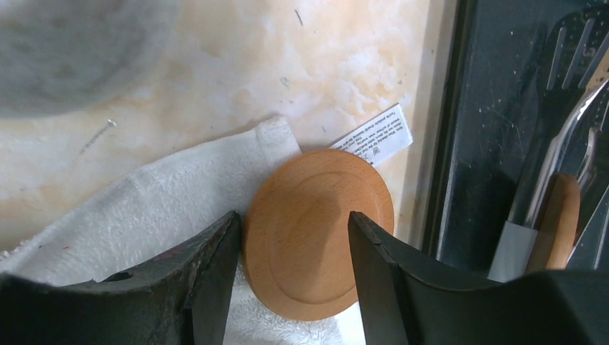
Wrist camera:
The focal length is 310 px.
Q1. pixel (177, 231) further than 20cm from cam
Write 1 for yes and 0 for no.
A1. 0

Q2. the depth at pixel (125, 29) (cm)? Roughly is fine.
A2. 7cm.

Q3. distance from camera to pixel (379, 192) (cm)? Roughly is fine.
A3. 16cm.

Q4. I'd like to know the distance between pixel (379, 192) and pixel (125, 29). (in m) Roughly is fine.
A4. 0.13m.

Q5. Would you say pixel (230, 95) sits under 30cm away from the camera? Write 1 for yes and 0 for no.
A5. 1

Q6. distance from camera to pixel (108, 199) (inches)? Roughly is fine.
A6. 5in.

